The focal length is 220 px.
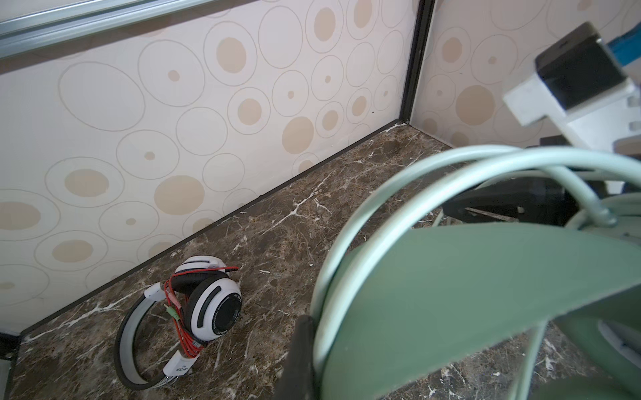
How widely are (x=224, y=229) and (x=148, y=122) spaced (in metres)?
0.271

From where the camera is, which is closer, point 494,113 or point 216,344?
point 216,344

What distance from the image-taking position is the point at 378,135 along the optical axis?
0.751 meters

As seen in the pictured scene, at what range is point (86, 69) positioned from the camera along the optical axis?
33.9 centimetres

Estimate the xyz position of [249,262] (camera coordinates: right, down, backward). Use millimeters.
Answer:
(-155, 134, -511)

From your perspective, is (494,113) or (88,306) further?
(494,113)

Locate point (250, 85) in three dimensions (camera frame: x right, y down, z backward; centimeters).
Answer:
(-14.7, -23.2, -48.9)

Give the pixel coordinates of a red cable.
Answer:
(189, 346)

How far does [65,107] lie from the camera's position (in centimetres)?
34.9

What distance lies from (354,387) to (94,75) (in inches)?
20.14

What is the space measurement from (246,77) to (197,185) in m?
0.261

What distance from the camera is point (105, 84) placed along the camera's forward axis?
0.361 meters

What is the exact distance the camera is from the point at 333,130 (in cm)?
70.0

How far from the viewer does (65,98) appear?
0.344m

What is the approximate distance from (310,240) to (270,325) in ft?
0.600

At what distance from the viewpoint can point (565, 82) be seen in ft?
0.418

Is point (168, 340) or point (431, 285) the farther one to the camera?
point (168, 340)

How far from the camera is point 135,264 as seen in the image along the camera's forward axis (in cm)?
55.7
